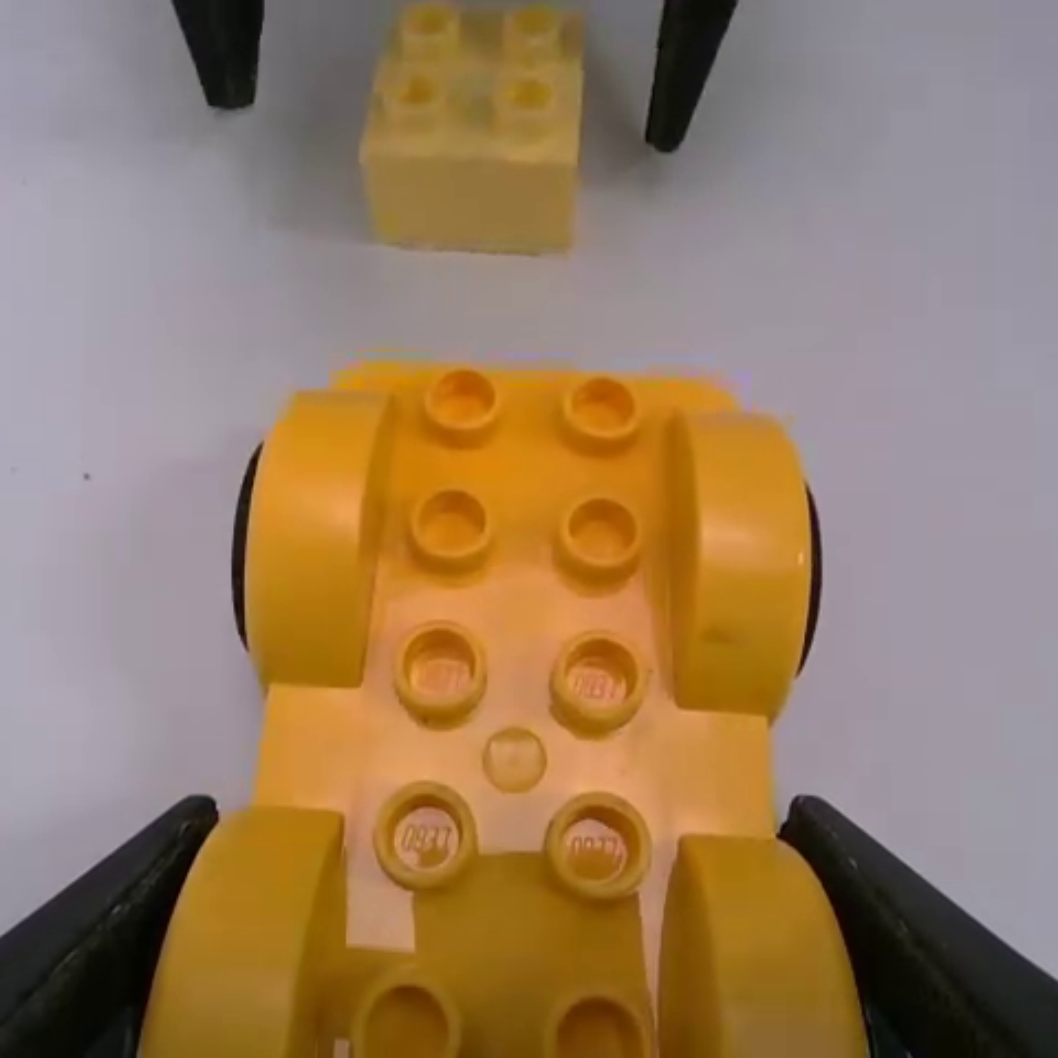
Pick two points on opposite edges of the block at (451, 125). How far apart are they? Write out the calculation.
Physical span ≈ 3.2 cm
Opposite edges: (366, 121), (581, 132)
Apparent span = √((581 - 366)² + (132 - 121)²) = 215 px
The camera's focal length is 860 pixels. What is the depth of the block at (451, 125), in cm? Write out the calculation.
Depth = focal length · physical span / apparent span = 860 · 3.2 / 215 = 12.8 cm
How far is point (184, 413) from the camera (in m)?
0.13
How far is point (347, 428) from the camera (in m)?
0.09
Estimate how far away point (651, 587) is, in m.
0.09
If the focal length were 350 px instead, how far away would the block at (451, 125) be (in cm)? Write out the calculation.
Depth = focal length · physical span / apparent span = 350 · 3.2 / 215 = 5.2 cm
